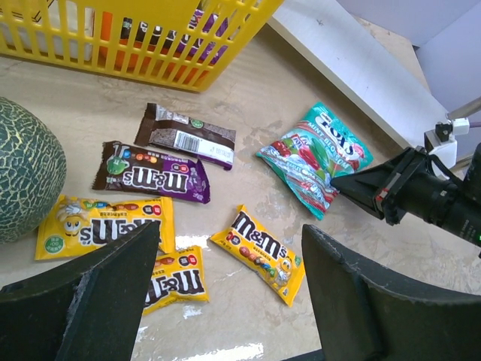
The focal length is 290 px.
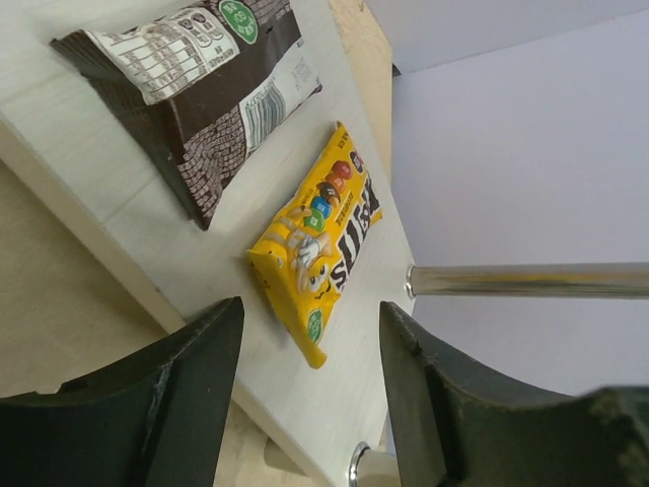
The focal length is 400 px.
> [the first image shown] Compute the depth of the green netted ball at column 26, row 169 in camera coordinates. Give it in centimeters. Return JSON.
{"answer_cm": 20.2}
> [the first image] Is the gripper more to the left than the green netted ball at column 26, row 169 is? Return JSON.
{"answer": false}
